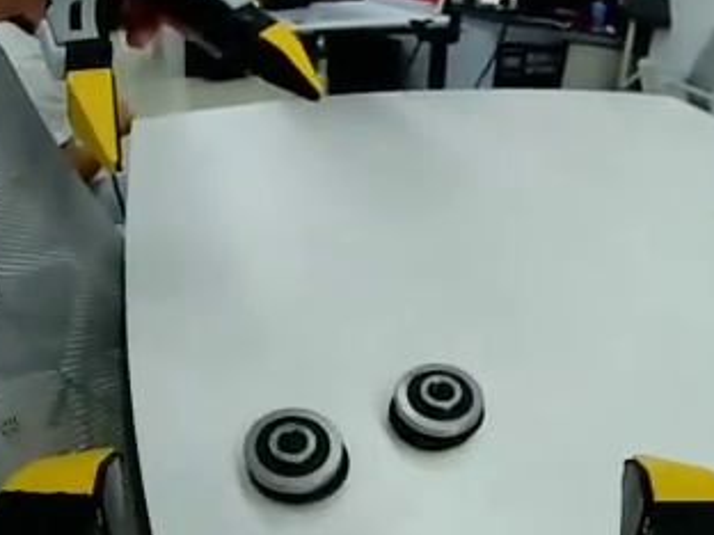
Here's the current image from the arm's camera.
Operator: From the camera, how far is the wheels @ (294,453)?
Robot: It's roughly 18.8 centimeters from the lens.
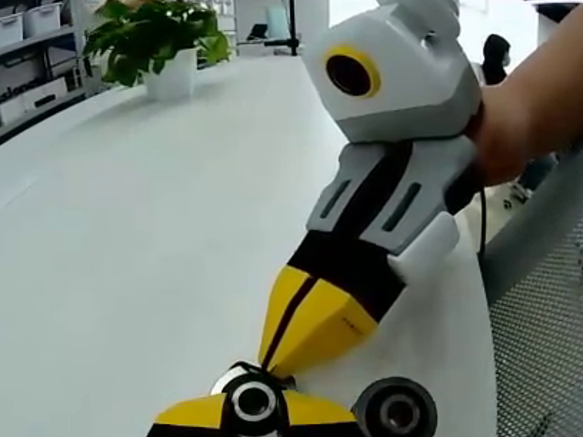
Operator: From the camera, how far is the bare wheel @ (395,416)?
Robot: It's roughly 10.8 centimeters from the lens.
